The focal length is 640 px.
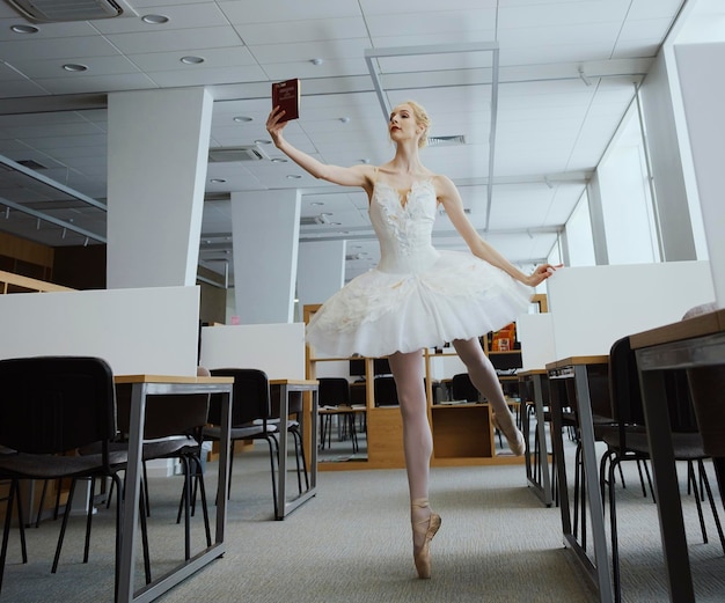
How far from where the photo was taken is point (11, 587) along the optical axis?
224 cm

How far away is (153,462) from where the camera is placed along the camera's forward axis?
581 centimetres

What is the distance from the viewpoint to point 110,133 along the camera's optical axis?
6359 millimetres

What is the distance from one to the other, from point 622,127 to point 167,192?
5.37 meters

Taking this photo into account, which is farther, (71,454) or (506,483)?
(506,483)

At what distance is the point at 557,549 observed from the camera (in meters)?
2.51

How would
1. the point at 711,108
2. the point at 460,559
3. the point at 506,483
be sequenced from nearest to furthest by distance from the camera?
the point at 711,108 < the point at 460,559 < the point at 506,483

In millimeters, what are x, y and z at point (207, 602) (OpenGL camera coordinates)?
(-482, -938, -1984)

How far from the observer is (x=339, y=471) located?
5504mm

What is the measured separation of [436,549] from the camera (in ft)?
8.59

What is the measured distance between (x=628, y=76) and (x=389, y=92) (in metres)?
2.45

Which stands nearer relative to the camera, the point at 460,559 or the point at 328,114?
the point at 460,559

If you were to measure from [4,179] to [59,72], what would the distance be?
11.1ft

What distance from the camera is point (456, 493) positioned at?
158 inches

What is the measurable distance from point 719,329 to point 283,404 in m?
2.99

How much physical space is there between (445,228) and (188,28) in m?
7.51

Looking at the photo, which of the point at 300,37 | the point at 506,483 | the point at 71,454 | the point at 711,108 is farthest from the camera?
the point at 300,37

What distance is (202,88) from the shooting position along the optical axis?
20.9 feet

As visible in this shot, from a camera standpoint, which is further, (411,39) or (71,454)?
(411,39)

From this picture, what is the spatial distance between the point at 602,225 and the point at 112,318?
7497 millimetres

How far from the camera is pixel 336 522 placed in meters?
3.24

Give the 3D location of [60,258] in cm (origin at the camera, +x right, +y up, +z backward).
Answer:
(-587, 83, -1240)

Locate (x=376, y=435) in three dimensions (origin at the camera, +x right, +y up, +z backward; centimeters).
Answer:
(13, -118, -558)
